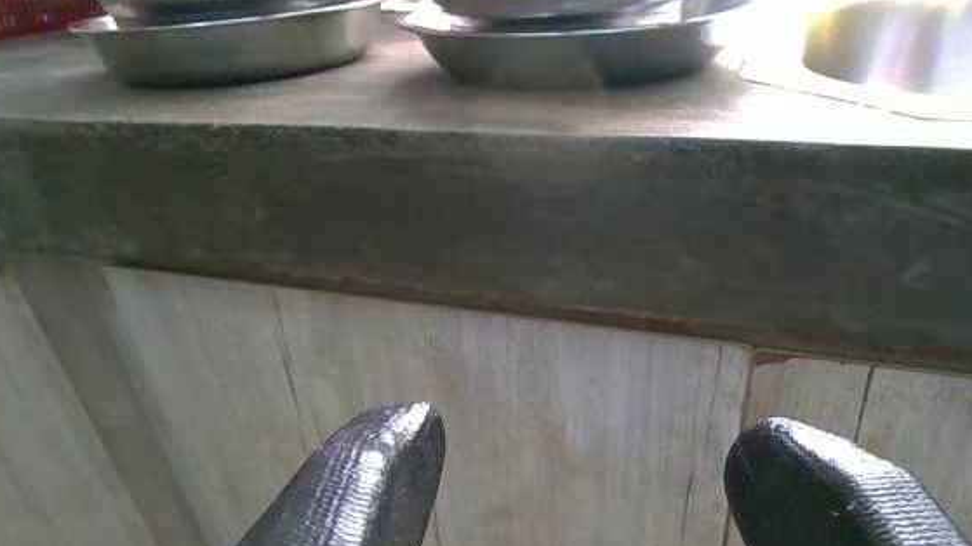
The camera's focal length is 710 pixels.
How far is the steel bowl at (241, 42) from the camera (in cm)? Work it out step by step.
True size ≈ 15.6 cm
Edge pixels: (102, 56), (374, 30)
Apparent size = √((374 - 102)² + (56 - 30)²) = 273 px
Distance from the camera = focal length · true size / apparent size = 710 · 15.6 / 273 = 40.6 cm
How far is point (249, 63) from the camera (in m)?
0.40
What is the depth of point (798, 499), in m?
0.08
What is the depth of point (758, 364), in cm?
32.1
